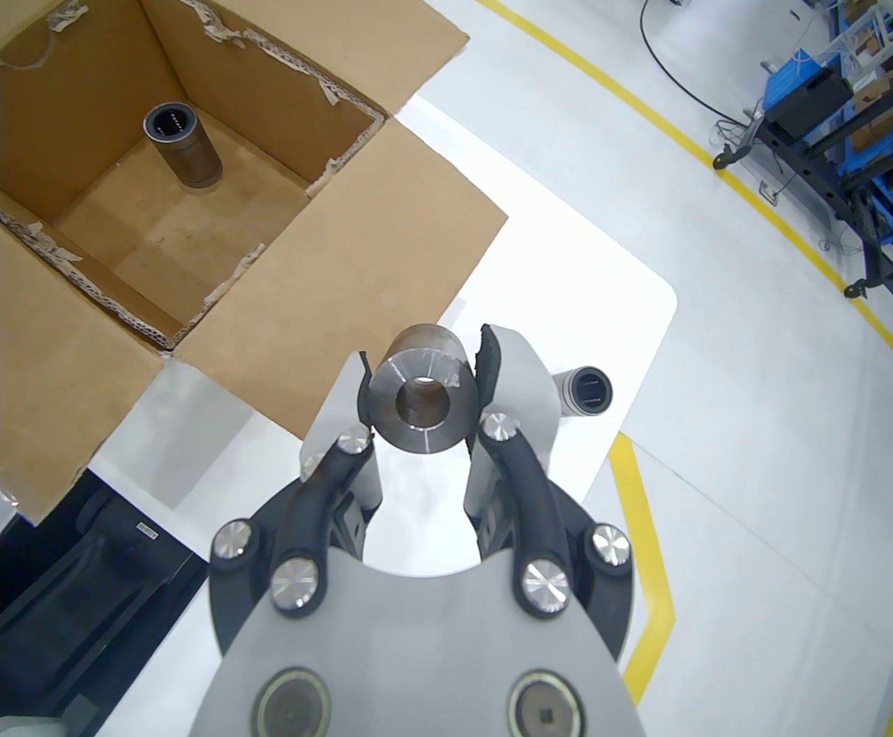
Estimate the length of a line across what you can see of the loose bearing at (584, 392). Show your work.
Physical span ≈ 5.1 cm
Edge pixels: (578, 367), (591, 416)
Apparent span = √((591 - 578)² + (416 - 367)²) = 51 px
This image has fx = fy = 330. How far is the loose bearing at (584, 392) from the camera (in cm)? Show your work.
Distance = focal length × physical span / apparent span = 330 × 5.1 / 51 = 33.0 cm
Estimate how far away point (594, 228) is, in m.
0.46
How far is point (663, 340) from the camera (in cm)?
119.0
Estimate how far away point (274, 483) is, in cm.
33.6
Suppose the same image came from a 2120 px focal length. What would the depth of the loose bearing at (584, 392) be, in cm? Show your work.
Distance = focal length × physical span / apparent span = 2120 × 5.1 / 51 = 212.0 cm
